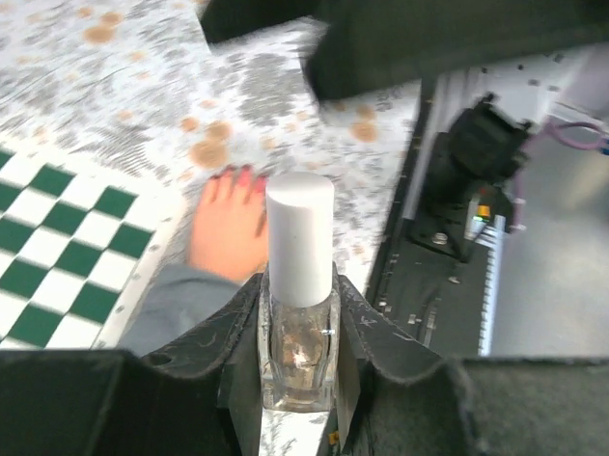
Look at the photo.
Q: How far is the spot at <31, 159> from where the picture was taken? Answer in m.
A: Around 0.469 m.
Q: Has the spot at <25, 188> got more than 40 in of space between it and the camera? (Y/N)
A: N.
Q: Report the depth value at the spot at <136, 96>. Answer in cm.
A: Around 54.6 cm.
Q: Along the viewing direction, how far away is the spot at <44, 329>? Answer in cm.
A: Around 38.1 cm.
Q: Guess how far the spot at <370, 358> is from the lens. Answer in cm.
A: Around 7.6 cm.
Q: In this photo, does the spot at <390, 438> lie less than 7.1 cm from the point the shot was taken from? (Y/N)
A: Y.
